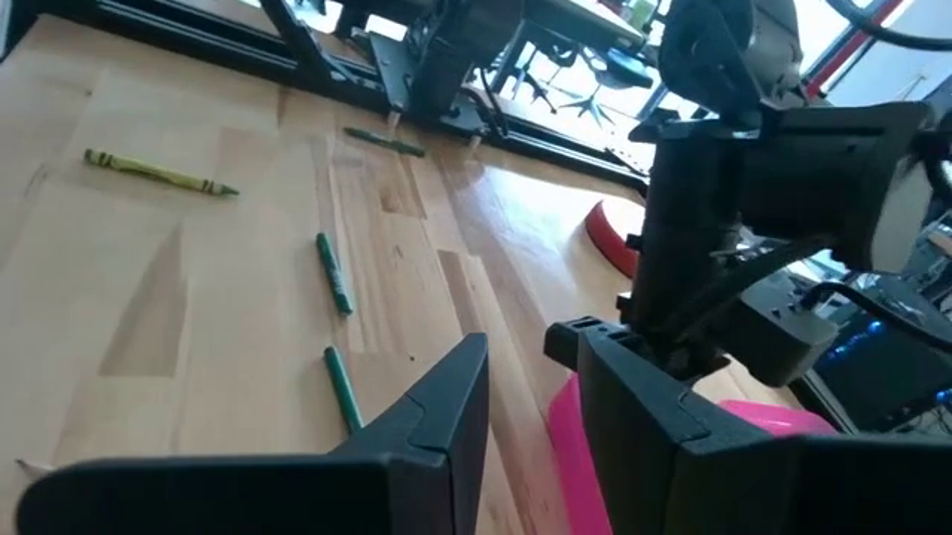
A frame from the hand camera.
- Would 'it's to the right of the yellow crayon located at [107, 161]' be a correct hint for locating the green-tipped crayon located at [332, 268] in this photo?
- Yes
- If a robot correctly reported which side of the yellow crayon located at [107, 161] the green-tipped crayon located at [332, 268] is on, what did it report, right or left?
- Right
